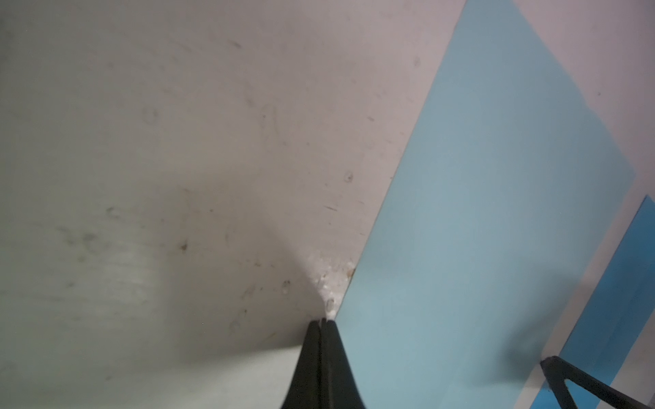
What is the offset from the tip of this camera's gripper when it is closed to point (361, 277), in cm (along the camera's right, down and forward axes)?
(1.6, -2.0, 0.3)

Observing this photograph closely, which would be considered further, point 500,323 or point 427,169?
point 500,323

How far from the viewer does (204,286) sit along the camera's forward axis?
0.247 ft

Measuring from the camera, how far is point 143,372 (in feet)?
0.25

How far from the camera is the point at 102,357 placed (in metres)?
0.07

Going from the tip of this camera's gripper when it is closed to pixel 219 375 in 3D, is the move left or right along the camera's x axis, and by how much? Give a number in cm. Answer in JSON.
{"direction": "left", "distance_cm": 3.9}

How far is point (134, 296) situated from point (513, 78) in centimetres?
16.1

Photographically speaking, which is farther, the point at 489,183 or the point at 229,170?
the point at 489,183

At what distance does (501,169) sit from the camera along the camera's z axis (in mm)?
110

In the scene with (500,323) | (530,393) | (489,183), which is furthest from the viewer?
(530,393)

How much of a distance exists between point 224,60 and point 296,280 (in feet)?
0.23

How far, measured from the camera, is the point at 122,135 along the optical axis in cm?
5.8

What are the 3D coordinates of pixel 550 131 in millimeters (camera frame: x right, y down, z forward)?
(116, -33, 117)

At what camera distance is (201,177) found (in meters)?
0.07

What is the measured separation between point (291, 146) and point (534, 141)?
12.3cm

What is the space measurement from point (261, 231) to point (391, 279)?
0.207 feet

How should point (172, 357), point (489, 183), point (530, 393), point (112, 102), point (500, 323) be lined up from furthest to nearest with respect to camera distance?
point (530, 393), point (500, 323), point (489, 183), point (172, 357), point (112, 102)

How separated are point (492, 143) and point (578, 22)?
67 mm

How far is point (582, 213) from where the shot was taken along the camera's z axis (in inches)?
5.86

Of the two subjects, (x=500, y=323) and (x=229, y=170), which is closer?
(x=229, y=170)

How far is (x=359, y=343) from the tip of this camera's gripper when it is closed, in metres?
0.03

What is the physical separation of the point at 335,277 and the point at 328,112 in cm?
6.0

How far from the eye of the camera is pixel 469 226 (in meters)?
0.11

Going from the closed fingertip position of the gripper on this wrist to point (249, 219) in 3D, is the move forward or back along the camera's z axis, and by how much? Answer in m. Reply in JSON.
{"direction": "back", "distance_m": 0.020}

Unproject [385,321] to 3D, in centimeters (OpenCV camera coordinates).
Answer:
(3.0, 5.4, 11.0)

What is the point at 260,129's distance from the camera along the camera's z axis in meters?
0.07

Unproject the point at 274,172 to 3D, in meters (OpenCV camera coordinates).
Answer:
(-0.016, -0.009, 0.074)
